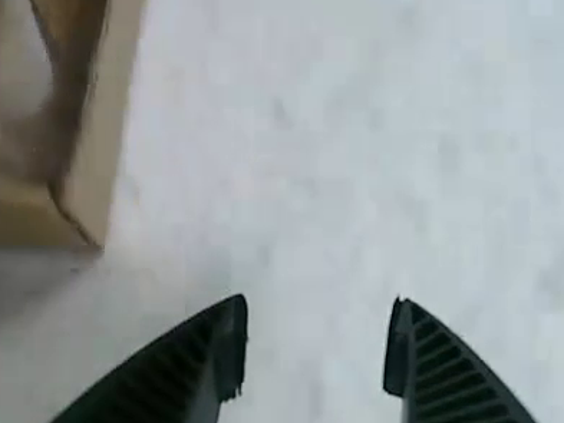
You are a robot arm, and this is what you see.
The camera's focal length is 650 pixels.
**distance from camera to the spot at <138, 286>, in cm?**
approx. 19.4 cm

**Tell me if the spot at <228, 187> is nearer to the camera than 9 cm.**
no

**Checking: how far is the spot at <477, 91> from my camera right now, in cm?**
approx. 22.2 cm

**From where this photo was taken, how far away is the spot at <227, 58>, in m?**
approx. 0.220 m

